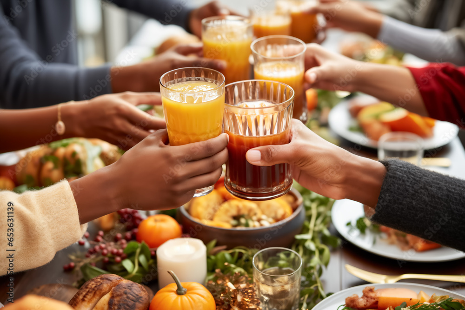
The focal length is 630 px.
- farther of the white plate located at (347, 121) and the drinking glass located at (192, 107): the white plate
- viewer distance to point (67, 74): 46.5 inches
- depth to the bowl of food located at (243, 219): 35.6 inches
